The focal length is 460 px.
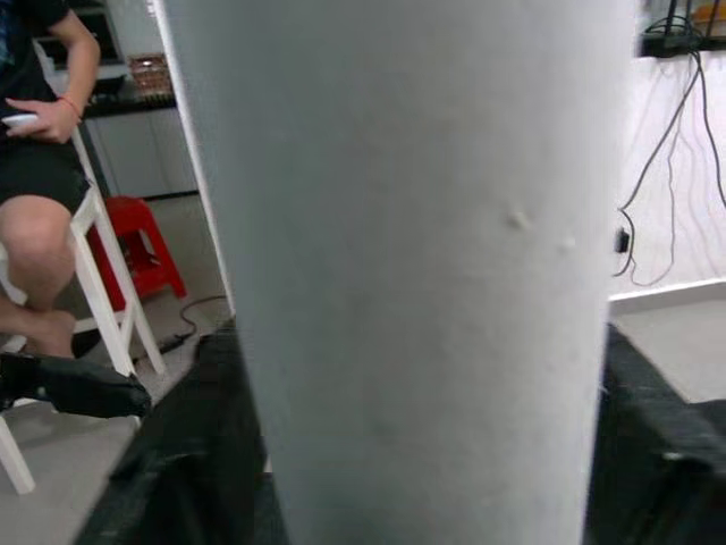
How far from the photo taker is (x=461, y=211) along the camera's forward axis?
0.048 metres

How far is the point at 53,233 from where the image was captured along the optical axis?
2.932ft

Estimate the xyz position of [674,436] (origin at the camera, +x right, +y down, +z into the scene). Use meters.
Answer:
(0.041, 0.022, 0.061)

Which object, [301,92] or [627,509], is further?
[627,509]

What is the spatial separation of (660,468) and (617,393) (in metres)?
0.011

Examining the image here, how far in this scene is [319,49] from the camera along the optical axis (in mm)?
45

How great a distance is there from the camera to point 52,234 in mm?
892

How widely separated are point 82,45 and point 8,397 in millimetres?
1118

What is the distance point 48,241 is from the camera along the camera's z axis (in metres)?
0.887

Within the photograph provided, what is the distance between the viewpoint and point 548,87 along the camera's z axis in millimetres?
46

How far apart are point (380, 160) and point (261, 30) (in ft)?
0.054

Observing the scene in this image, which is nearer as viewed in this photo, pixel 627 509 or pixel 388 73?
pixel 388 73

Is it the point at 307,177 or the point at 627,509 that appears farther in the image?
the point at 627,509

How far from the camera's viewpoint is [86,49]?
1066 mm

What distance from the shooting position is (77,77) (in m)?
1.054

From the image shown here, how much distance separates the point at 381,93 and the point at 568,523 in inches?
2.29

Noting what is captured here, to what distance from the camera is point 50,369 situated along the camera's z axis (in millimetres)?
228

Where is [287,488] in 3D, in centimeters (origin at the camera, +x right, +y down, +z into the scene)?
(-1.1, 3.0, 6.3)

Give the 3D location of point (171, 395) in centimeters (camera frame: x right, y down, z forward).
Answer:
(-2.9, 1.9, 6.9)

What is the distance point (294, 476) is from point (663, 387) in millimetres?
54

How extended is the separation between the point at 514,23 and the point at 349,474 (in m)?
0.054
